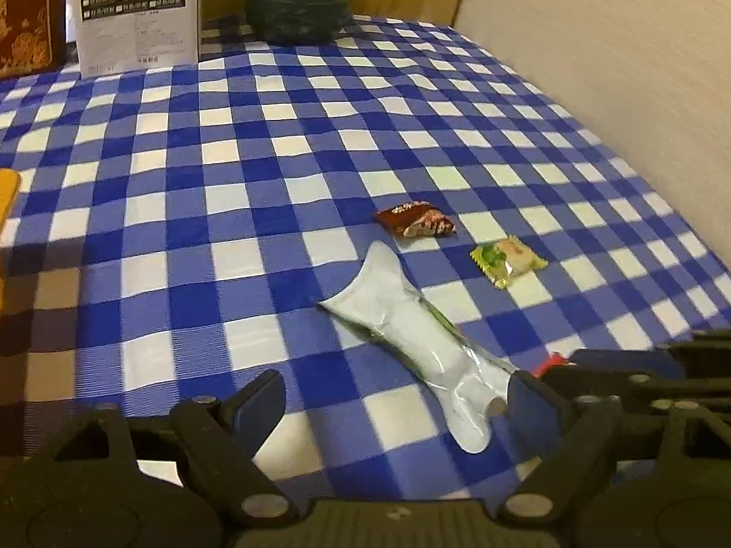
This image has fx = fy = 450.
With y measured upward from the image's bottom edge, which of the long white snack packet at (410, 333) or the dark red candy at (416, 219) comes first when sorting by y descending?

The dark red candy

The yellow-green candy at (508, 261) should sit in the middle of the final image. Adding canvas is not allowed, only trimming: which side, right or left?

Left

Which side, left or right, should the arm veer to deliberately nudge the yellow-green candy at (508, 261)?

Right

